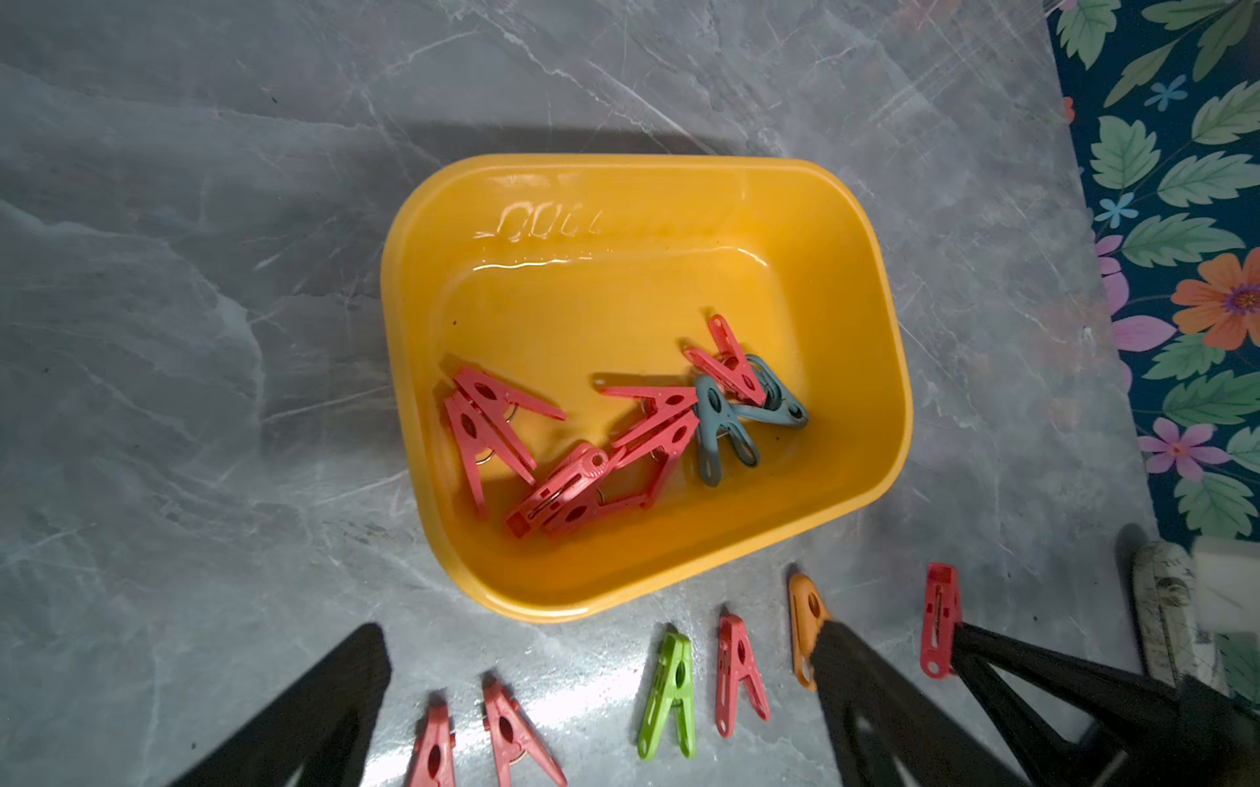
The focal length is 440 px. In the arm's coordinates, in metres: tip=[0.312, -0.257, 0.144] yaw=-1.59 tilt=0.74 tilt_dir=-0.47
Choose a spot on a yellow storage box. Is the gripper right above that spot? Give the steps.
Yellow storage box: pixel (648, 168)
Where the gripper would land: (519, 563)
Gap right in the picture ~ 0.038 m
Gap up in the picture ~ 0.155 m
Picture right, in the arm's axes = (cos(yaw), sin(yaw)) = (cos(-1.59), sin(-1.59)) = (-0.019, -1.000)
Picture up, in the arm's axes = (-sin(yaw), cos(yaw)) = (1.000, -0.019)
Move = gap right * picture right + gap up * picture up = 0.038 * (-0.019, -1.000) + 0.155 * (1.000, -0.019) = (0.154, -0.041) m
Goal = tip + move = (0.312, -0.257) + (0.154, -0.041) = (0.466, -0.298) m
Distance to move = sqrt(0.154**2 + (-0.041)**2) = 0.159 m
Lined up (within 0.02 m)? 0.159 >= 0.02, so no
